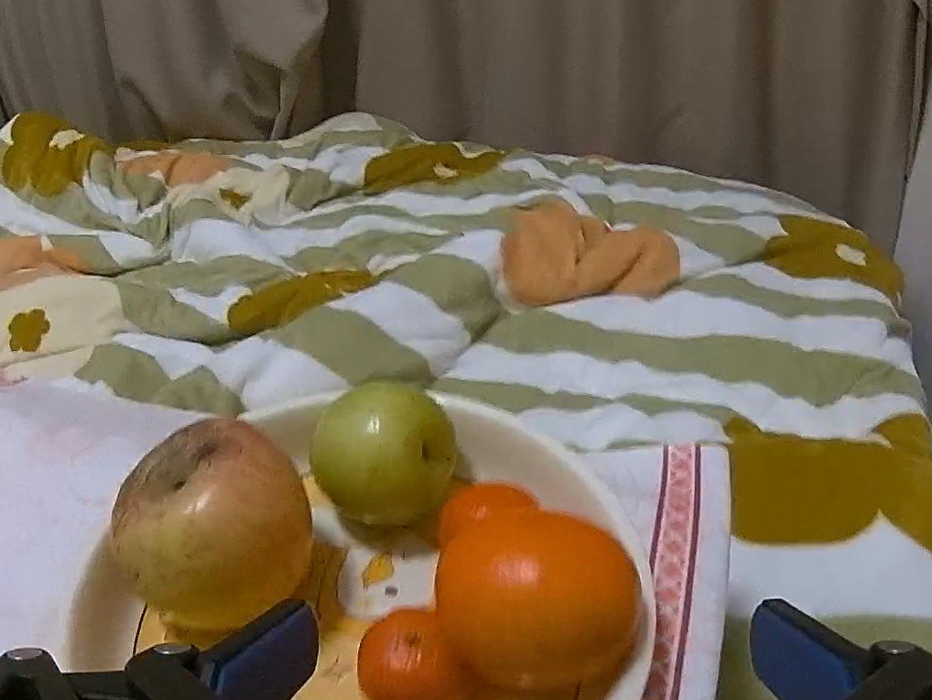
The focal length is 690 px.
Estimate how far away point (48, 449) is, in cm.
30.1
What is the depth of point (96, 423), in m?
0.327
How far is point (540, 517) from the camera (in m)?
0.197
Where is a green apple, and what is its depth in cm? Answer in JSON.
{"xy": [384, 445], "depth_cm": 23.9}
